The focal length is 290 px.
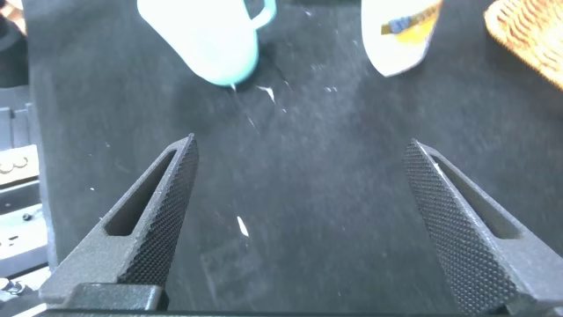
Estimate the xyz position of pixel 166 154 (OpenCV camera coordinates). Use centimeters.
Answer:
(-4.3, -0.3, 11.0)

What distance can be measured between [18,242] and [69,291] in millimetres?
386

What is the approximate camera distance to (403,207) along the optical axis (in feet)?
0.714

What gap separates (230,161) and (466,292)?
0.213 meters

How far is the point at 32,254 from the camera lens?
32.8 cm

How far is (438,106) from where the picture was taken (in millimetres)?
237

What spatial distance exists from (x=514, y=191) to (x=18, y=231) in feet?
1.676

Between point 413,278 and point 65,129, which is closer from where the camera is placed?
point 413,278

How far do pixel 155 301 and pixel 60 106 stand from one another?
1.281 ft

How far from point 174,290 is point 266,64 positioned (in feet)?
0.750

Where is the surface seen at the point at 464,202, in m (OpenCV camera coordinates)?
(0.059, 0.013, 0.091)

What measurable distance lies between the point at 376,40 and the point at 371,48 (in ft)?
0.043

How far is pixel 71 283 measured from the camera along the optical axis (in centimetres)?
6.6

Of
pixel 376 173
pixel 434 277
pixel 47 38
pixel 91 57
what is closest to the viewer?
pixel 434 277

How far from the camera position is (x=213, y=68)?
0.266 meters

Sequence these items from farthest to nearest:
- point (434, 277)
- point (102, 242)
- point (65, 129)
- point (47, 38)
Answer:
point (47, 38) > point (65, 129) > point (434, 277) > point (102, 242)

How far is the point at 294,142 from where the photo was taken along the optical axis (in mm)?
259

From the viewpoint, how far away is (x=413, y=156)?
126mm

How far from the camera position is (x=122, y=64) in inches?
13.69

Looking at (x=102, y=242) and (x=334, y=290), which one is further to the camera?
(x=334, y=290)

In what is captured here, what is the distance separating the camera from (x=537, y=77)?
224 mm

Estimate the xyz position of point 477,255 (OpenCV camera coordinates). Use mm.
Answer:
(57, 27, 81)
